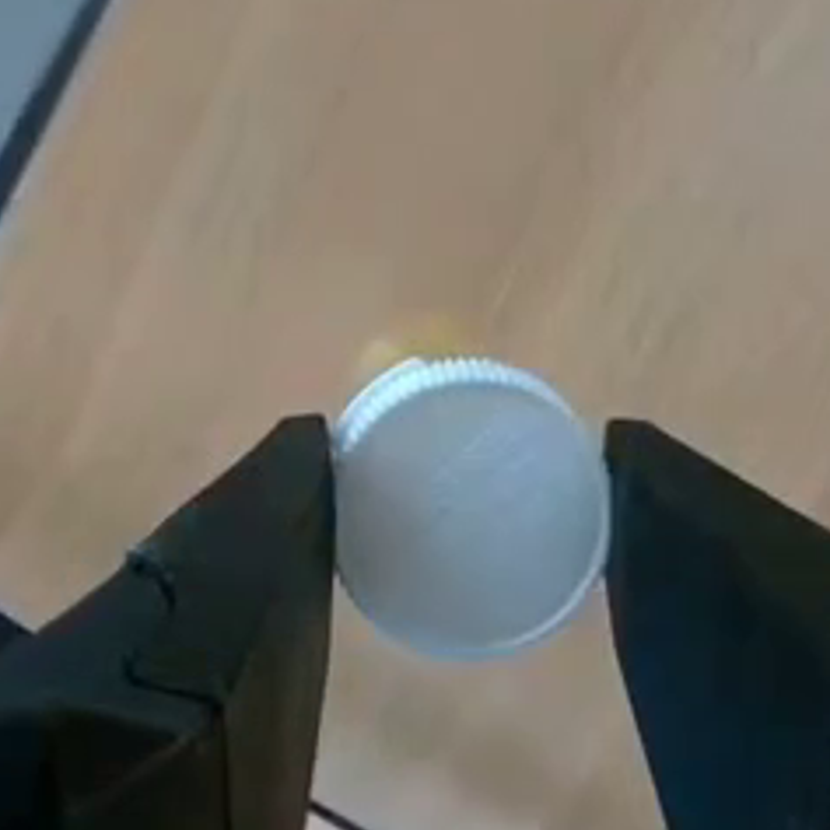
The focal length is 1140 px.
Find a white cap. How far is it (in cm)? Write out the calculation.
Position in the image: (471, 478)
Opposite edges: (471, 358), (471, 656)
Span in pixels = 656 - 358 = 298 px
Physical span ≈ 2.5 cm
Depth = focal length × physical span / span in pixels = 1140 × 2.5 / 298 = 9.6 cm
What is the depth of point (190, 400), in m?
0.171
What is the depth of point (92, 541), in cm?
17.4
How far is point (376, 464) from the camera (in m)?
0.096
